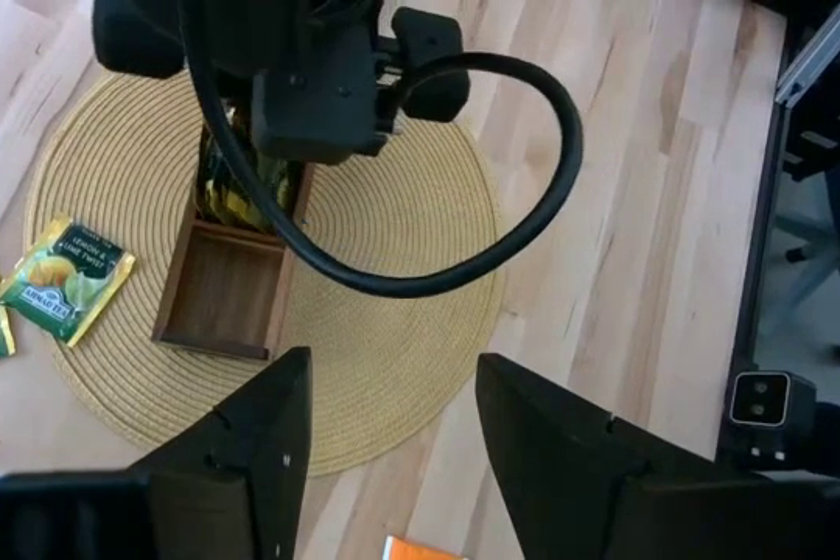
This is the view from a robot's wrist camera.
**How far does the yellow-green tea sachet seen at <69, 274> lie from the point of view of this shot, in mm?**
356

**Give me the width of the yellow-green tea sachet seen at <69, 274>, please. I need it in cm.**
6.6

